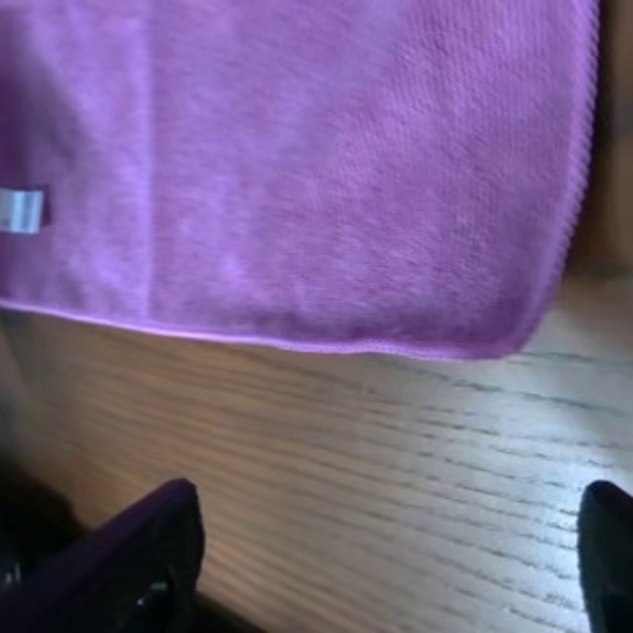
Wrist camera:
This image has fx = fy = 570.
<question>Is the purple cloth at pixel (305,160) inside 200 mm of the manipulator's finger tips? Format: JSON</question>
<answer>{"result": true}</answer>
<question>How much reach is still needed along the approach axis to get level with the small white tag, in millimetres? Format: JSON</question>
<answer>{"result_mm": 207}</answer>
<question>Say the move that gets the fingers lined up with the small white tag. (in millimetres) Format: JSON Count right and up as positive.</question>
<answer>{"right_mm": -188, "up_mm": 2}</answer>
